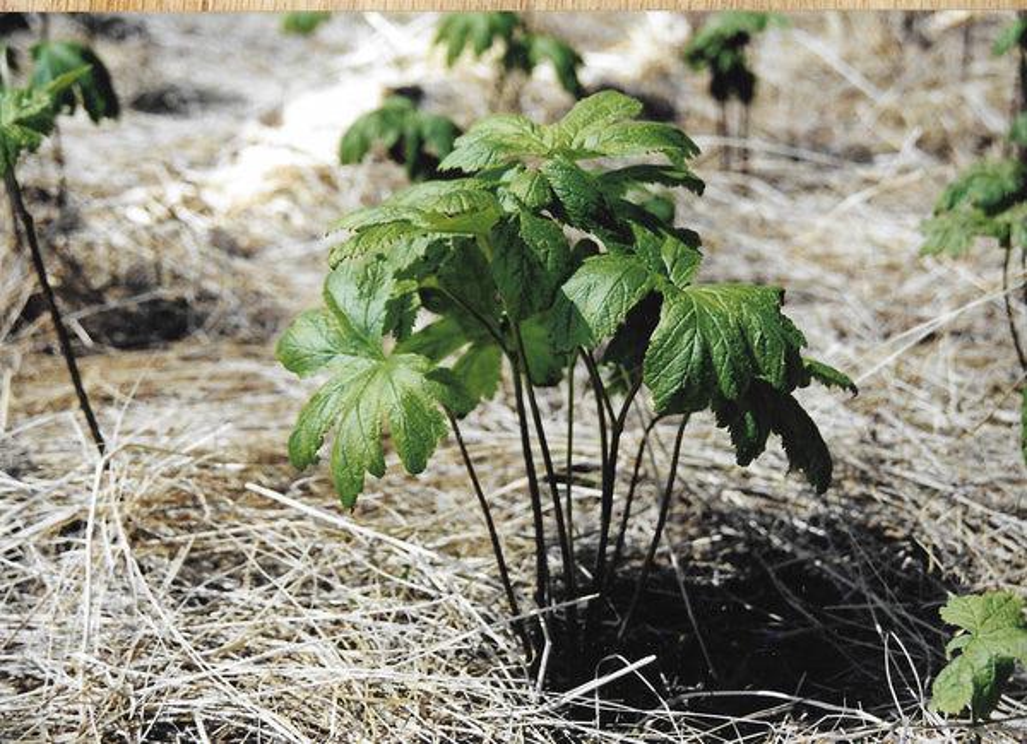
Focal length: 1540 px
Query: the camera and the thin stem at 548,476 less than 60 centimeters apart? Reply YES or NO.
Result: NO
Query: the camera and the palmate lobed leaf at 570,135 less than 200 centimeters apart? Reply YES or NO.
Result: YES
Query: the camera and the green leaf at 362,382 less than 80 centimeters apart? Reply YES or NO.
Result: NO
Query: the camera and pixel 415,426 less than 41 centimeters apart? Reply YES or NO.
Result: NO
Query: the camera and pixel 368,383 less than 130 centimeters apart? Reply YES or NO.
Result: YES
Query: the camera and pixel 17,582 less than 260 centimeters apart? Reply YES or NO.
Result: YES
